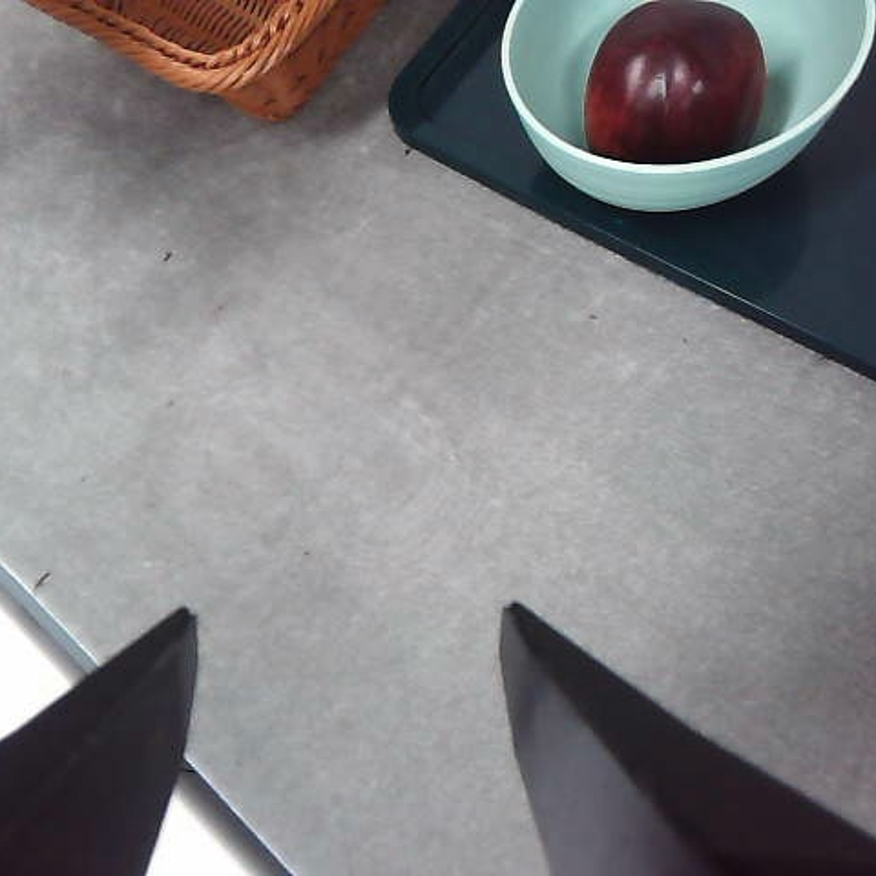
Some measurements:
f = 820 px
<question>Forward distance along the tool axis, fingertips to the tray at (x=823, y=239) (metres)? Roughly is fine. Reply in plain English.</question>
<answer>The remaining forward travel before the fingers are even with the tray at (x=823, y=239) is 0.20 m.</answer>
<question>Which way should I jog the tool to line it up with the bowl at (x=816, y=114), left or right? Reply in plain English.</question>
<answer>To bring the tool in line with the bowl at (x=816, y=114), nudge it right.</answer>
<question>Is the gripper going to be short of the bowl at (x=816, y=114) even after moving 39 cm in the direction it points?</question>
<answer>no</answer>
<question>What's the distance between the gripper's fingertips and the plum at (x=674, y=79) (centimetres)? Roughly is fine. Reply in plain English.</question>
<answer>The distance from the fingertips to the plum at (x=674, y=79) is 24 cm.</answer>
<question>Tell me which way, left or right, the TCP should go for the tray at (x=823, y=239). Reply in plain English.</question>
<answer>For alignment with the tray at (x=823, y=239), the direction of travel is right.</answer>
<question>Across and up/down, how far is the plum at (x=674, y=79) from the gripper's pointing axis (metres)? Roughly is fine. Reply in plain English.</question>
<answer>To center the plum at (x=674, y=79) on the tool axis, the gripper moves 0.11 m right and 0.08 m up.</answer>
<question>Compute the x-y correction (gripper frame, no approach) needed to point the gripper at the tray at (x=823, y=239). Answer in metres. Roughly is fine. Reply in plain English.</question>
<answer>The sideways and vertical offset from the gripper's axis to the tray at (x=823, y=239) is 0.17 m right and 0.03 m up.</answer>
